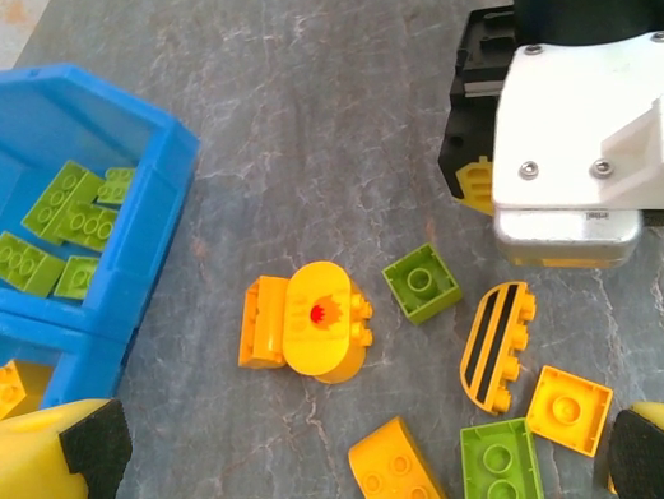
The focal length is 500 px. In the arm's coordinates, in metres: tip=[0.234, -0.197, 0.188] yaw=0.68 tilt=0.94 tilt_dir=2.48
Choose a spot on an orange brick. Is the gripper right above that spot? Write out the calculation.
Orange brick: at (402, 483)
Where the gripper would land: (480, 459)
Gap right in the picture ≈ -0.038 m
Gap up in the picture ≈ -0.009 m
Picture right, in the arm's axes = (cos(yaw), sin(yaw)) = (cos(0.68), sin(0.68)) = (0.778, 0.629)
Picture up, in the arm's axes = (-sin(yaw), cos(yaw)) = (-0.629, 0.778)
Move = gap right * picture right + gap up * picture up = -0.038 * (0.778, 0.629) + (-0.009) * (-0.629, 0.778) = (-0.024, -0.031) m
New position = tip + move = (0.234, -0.197) + (-0.024, -0.031) = (0.210, -0.228) m
Length of the move = sqrt((-0.024)^2 + (-0.031)^2) = 0.039 m
Lined up (within 0.02 m)? 0.039 >= 0.02, so no
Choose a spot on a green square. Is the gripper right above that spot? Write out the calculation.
Green square: at (421, 281)
Where the gripper would land: (480, 459)
Gap right in the picture ≈ -0.023 m
Gap up in the picture ≈ 0.092 m
Picture right, in the arm's axes = (cos(yaw), sin(yaw)) = (cos(0.68), sin(0.68)) = (0.778, 0.629)
Picture up, in the arm's axes = (-sin(yaw), cos(yaw)) = (-0.629, 0.778)
Move = gap right * picture right + gap up * picture up = -0.023 * (0.778, 0.629) + 0.092 * (-0.629, 0.778) = (-0.076, 0.057) m
New position = tip + move = (0.234, -0.197) + (-0.076, 0.057) = (0.158, -0.140) m
Length of the move = sqrt((-0.076)^2 + 0.057^2) = 0.095 m
Lined up (within 0.02 m)? 0.095 >= 0.02, so no
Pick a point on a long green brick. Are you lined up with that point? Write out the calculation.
Long green brick: at (509, 483)
Where the gripper would land: (480, 459)
Gap right in the picture ≈ 0.012 m
Gap up in the picture ≈ -0.010 m
Picture right, in the arm's axes = (cos(yaw), sin(yaw)) = (cos(0.68), sin(0.68)) = (0.778, 0.629)
Picture up, in the arm's axes = (-sin(yaw), cos(yaw)) = (-0.629, 0.778)
Move = gap right * picture right + gap up * picture up = 0.012 * (0.778, 0.629) + (-0.010) * (-0.629, 0.778) = (0.016, 0.000) m
New position = tip + move = (0.234, -0.197) + (0.016, 0.000) = (0.250, -0.197) m
Length of the move = sqrt(0.016^2 + 0.000^2) = 0.016 m
Lined up (within 0.02 m)? 0.016 < 0.02, so yes
